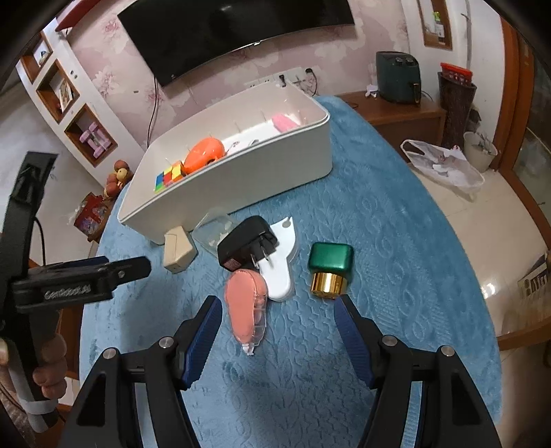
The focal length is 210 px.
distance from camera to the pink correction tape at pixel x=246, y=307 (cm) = 17.9
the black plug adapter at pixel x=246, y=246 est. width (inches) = 1.6
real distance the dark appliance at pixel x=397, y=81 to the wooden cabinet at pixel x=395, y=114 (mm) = 203
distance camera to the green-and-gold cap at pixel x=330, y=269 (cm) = 16.5
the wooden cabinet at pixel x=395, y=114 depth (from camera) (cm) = 78.3
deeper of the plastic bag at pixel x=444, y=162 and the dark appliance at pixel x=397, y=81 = plastic bag
